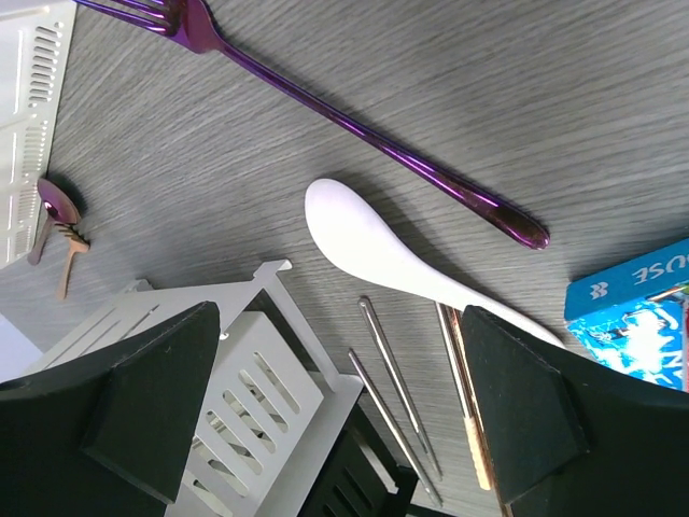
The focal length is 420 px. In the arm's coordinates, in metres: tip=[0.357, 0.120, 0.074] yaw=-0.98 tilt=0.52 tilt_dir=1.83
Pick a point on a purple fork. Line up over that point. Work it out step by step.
Purple fork: at (180, 21)
Going straight down, the gripper lands at: (389, 241)
Offset right in the image ≈ -0.100 m
Offset up in the image ≈ 0.073 m
Image right, in the arm's axes = (cos(yaw), sin(yaw)) = (cos(-0.98), sin(-0.98)) = (0.557, -0.830)
Image up, in the arm's axes = (-sin(yaw), cos(yaw)) = (0.830, 0.557)
Move = offset right × image right + offset up × image up = -0.100 × (0.557, -0.830) + 0.073 × (0.830, 0.557) = (0.005, 0.124) m
New position = tip + move = (0.357, 0.120) + (0.005, 0.124) = (0.362, 0.244) m
Length of the move = √(0.005² + 0.124²) = 0.124 m
Lined up before moving (within 0.02 m)? 0.124 ≥ 0.02, so no
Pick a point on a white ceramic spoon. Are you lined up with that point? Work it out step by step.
White ceramic spoon: at (355, 239)
Going straight down, the gripper lands at: (389, 241)
Offset right in the image ≈ -0.014 m
Offset up in the image ≈ -0.003 m
Image right, in the arm's axes = (cos(yaw), sin(yaw)) = (cos(-0.98), sin(-0.98)) = (0.557, -0.830)
Image up, in the arm's axes = (-sin(yaw), cos(yaw)) = (0.830, 0.557)
Move = offset right × image right + offset up × image up = -0.014 × (0.557, -0.830) + (-0.003) × (0.830, 0.557) = (-0.010, 0.010) m
New position = tip + move = (0.357, 0.120) + (-0.010, 0.010) = (0.347, 0.130) m
Length of the move = √((-0.010)² + 0.010²) = 0.014 m
Lined up (within 0.02 m)? 0.014 < 0.02, so yes
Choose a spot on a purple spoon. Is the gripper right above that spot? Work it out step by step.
Purple spoon: at (58, 205)
Going straight down, the gripper lands at: (389, 241)
Offset right in the image ≈ -0.260 m
Offset up in the image ≈ -0.063 m (measured in the arm's xy plane; from this camera angle, the point appears above the landing spot)
Image right, in the arm's axes = (cos(yaw), sin(yaw)) = (cos(-0.98), sin(-0.98)) = (0.557, -0.830)
Image up, in the arm's axes = (-sin(yaw), cos(yaw)) = (0.830, 0.557)
Move = offset right × image right + offset up × image up = -0.260 × (0.557, -0.830) + (-0.063) × (0.830, 0.557) = (-0.197, 0.181) m
New position = tip + move = (0.357, 0.120) + (-0.197, 0.181) = (0.160, 0.301) m
Length of the move = √((-0.197)² + 0.181²) = 0.268 m
Lined up (within 0.02 m)? 0.268 ≥ 0.02, so no
